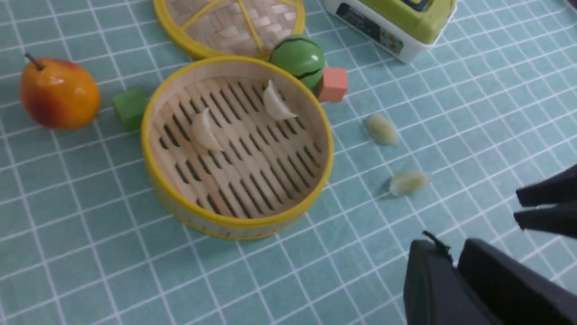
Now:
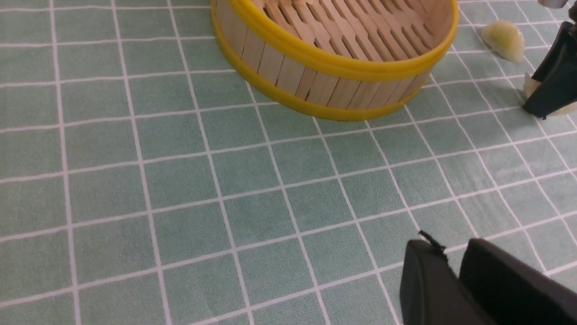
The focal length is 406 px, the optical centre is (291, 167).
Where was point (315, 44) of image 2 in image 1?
[230, 187]
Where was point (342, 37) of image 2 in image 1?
[250, 173]
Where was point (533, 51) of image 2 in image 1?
[410, 128]
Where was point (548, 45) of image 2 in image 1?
[422, 121]
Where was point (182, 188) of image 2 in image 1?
out of view
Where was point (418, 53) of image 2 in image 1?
[310, 176]
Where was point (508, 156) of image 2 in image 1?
[383, 237]
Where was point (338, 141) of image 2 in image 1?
[257, 259]
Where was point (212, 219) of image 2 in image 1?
out of view
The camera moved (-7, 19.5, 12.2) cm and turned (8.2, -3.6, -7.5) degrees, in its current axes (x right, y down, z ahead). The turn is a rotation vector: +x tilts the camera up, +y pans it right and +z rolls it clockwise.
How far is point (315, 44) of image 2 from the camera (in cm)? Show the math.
In image 1: (230, 187)
Lens distortion: small
With the camera's turn undone = (230, 187) rotated by (-8.2, 3.6, 7.5) degrees = (249, 239)
Disparity in y = 239 - 44 = 195 px
Pixels from centre = 239 - 167 = 72 px
Depth = (focal length × move down - pixels from centre × move ahead) / disparity = (406 × 19.5 - 72 × 12.2) / 195 = (7917 - 878.4) / 195 = 7038.6 / 195 = 36.1 cm
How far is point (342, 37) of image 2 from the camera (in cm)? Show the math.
In image 1: (250, 173)
Lens distortion: small
With the camera's turn undone = (250, 173) rotated by (-8.2, 3.6, 7.5) degrees = (271, 228)
Disparity in y = 228 - 37 = 191 px
Pixels from centre = 228 - 167 = 61 px
Depth = (focal length × move down - pixels from centre × move ahead) / disparity = (406 × 19.5 - 61 × 12.2) / 191 = (7917 - 744.2) / 191 = 7172.8 / 191 = 37.6 cm
